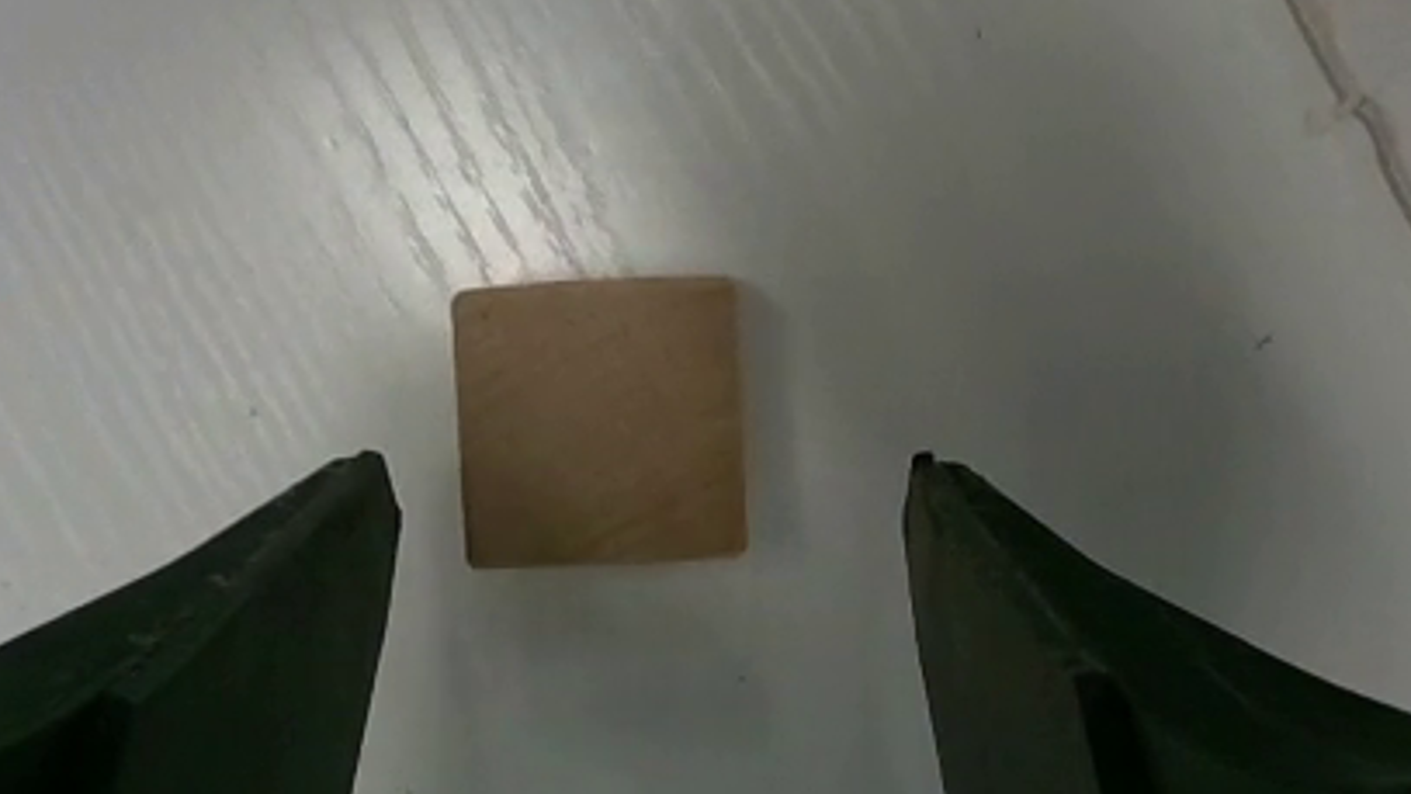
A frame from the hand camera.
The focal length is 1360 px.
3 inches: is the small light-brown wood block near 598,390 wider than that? nope
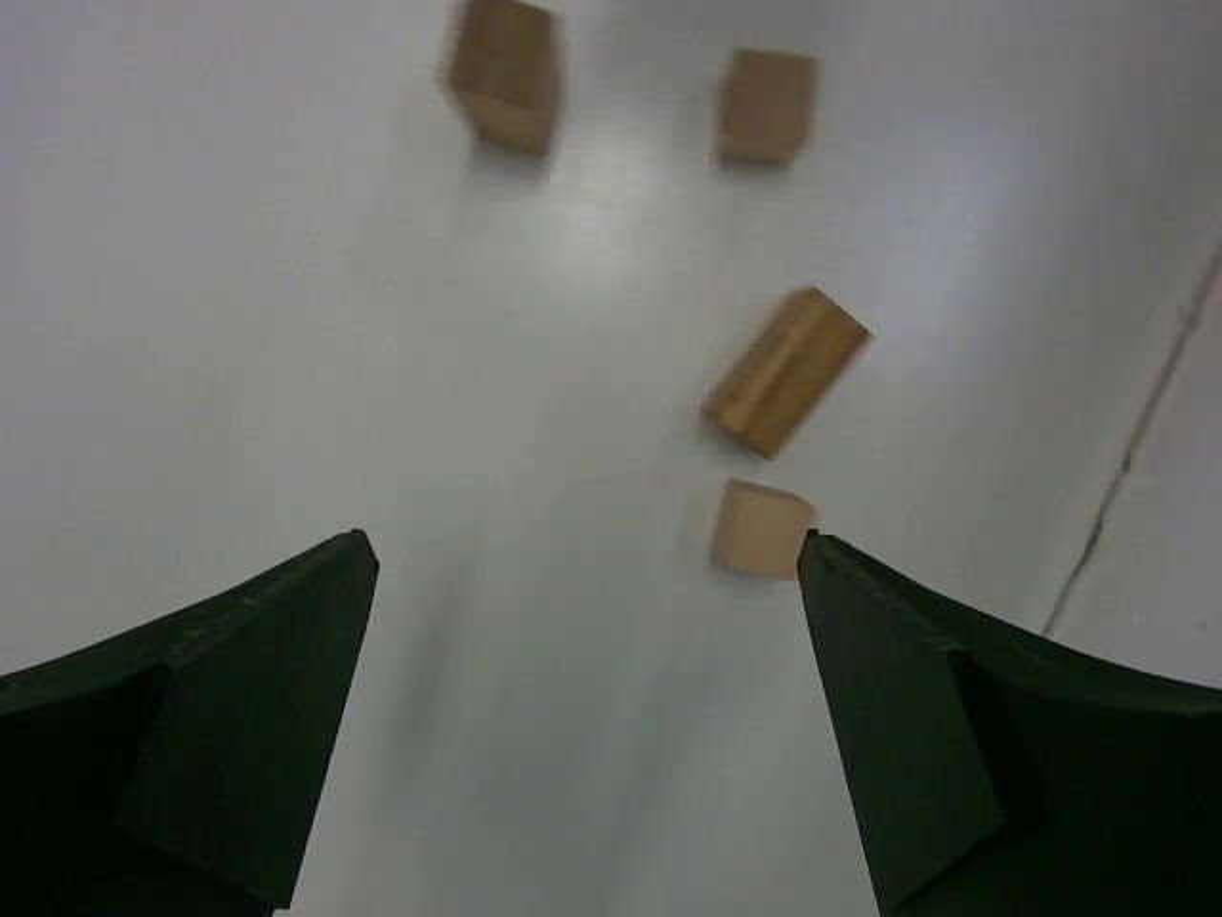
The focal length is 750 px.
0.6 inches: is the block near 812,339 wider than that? yep
